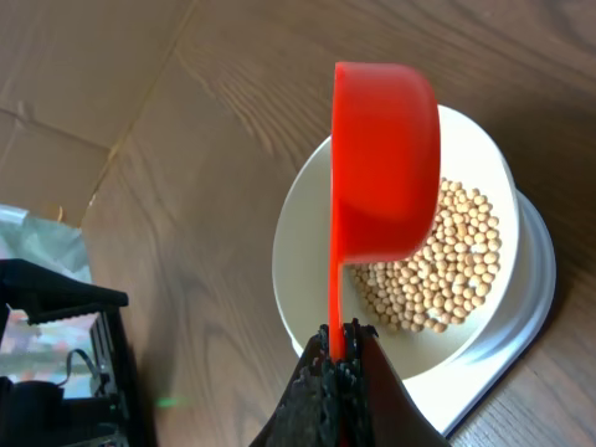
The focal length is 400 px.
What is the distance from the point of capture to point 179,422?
0.498 m

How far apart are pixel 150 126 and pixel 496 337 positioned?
0.762m

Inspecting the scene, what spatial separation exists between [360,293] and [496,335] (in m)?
0.100

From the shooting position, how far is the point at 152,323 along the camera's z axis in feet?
1.990

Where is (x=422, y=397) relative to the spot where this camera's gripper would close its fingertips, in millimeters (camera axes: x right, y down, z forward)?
(77, 84, 172)

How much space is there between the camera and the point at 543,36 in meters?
0.290

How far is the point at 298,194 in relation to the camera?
0.294 metres

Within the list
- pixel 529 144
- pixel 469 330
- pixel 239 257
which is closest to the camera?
pixel 469 330

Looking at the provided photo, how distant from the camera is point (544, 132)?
0.272 m

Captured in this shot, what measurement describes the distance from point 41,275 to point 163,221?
37.1 centimetres

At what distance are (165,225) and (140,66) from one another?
15.20 inches

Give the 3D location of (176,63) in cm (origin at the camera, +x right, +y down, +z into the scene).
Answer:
(-23.5, -31.3, 80.7)

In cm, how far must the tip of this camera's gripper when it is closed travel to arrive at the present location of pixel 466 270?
18.1

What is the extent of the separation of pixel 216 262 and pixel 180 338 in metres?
0.113

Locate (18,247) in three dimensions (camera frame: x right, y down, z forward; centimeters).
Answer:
(-62.4, 5.4, 95.0)

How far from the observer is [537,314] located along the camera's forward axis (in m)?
0.229

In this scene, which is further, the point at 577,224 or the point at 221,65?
the point at 221,65

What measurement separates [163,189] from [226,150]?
6.97 inches

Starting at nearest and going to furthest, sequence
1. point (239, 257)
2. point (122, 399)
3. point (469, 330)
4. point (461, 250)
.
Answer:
point (469, 330), point (461, 250), point (239, 257), point (122, 399)

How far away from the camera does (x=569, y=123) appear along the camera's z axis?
0.261m

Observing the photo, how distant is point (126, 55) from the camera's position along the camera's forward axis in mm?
821

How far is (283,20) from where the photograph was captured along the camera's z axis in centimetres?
56.7

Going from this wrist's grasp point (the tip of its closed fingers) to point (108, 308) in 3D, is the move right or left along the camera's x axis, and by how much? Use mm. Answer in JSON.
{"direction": "left", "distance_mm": 155}

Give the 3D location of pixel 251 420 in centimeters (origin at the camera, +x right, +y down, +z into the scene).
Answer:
(-4.6, 19.8, 41.0)

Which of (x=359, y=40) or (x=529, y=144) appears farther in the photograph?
(x=359, y=40)

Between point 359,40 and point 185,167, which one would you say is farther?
point 185,167

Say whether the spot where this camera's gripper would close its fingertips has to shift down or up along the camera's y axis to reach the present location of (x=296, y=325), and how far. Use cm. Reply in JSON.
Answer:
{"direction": "down", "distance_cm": 3.2}
